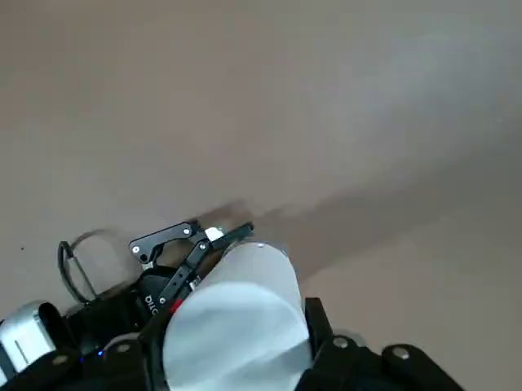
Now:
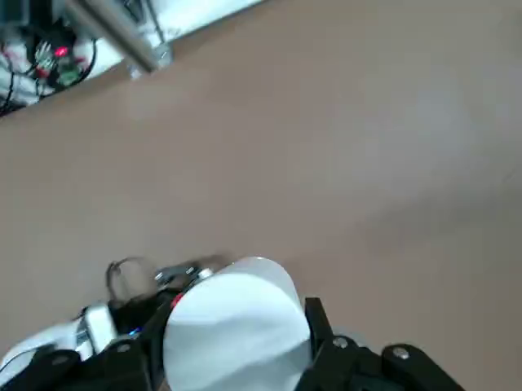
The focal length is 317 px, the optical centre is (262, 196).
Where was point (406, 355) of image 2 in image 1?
on the gripper
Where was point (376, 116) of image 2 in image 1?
out of view
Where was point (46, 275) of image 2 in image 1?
out of view
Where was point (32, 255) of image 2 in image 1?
out of view
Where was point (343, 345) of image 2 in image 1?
on the gripper
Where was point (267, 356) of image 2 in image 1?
moved
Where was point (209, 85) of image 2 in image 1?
out of view
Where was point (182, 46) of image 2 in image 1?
out of view
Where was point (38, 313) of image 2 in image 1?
out of view
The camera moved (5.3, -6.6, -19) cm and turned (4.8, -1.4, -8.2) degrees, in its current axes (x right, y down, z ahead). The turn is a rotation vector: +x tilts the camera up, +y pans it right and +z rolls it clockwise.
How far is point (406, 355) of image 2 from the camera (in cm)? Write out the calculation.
Match in image 1: it moves with the camera, so can't triangulate
Estimated depth ≈ 9.7 cm
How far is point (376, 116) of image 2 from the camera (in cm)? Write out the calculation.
Match in image 1: out of view, so can't triangulate
Estimated depth ≈ 50.5 cm
